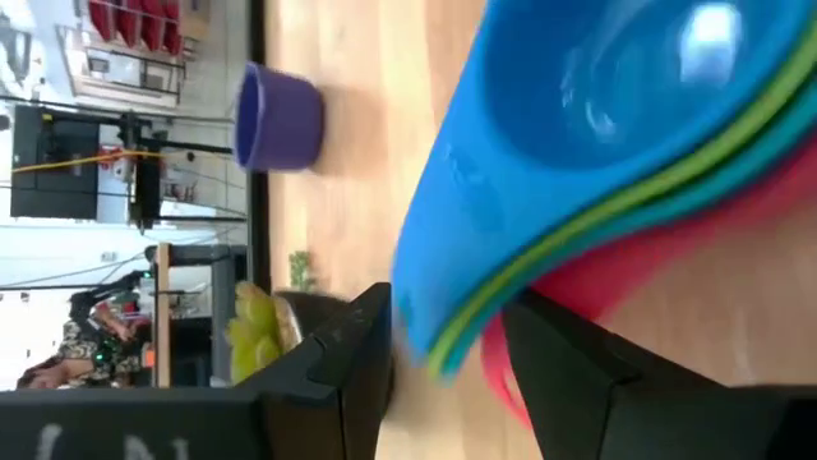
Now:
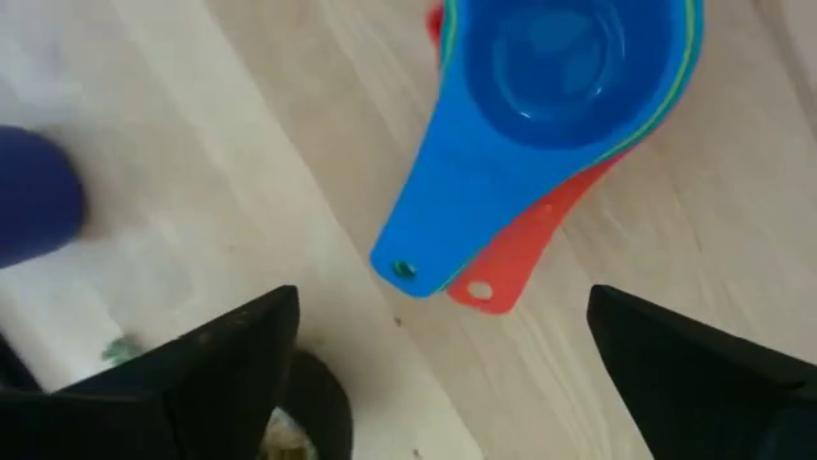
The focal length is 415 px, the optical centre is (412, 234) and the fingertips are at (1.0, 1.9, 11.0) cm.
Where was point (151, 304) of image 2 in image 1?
[323, 234]
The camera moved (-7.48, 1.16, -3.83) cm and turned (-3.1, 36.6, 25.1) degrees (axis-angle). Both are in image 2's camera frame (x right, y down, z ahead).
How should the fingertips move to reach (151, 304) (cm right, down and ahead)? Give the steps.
In image 1: (323, 234)
Lens distortion: small
Without the rotation = (323, 234) rotated by (3.1, -36.6, -25.1) degrees = (-38, 339)
Shift in x = -38 - 151 = -189 px
Pixels from centre = -38 - 412 = -450 px
Depth = (focal length × move right - pixels from centre × move ahead) / shift = (415 × (-7.48) - (-450) × (-3.83)) / (-189) = (-3104.2 - 1723.5) / (-189) = -4827.7 / (-189) = 25.5 cm
Right of the camera ≈ -16.2 cm
Down from the camera ≈ 4.4 cm
Offset = (right, down, depth) - fingertips = (-16.2, 4.4, 25.5) - (1.0, 1.9, 11.0) = (-17.2, 2.5, 14.5) cm
Would the fingertips close on that exact spot? no
